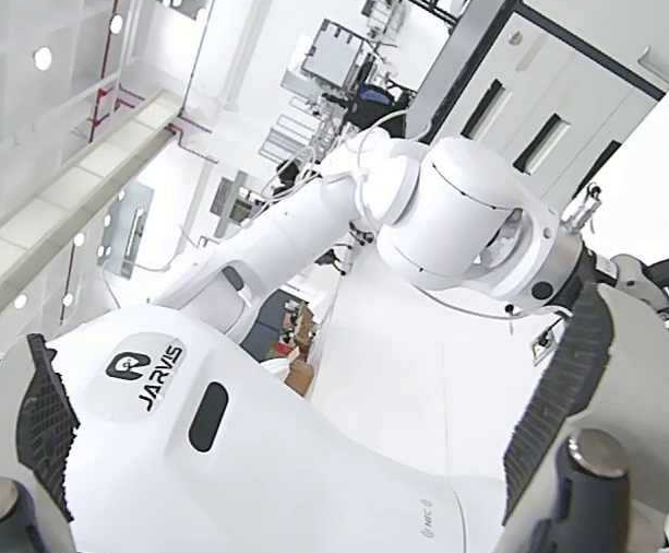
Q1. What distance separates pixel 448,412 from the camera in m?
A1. Approximately 3.24 m

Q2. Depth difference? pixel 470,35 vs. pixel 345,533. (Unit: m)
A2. Approximately 0.59 m

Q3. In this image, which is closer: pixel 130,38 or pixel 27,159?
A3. Pixel 27,159

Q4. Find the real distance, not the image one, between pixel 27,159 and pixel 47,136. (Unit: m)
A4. Approximately 0.33 m

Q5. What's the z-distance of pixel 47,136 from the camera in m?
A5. Approximately 5.29 m

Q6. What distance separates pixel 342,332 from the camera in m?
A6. Approximately 4.90 m

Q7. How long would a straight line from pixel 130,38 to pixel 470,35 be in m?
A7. Approximately 6.01 m

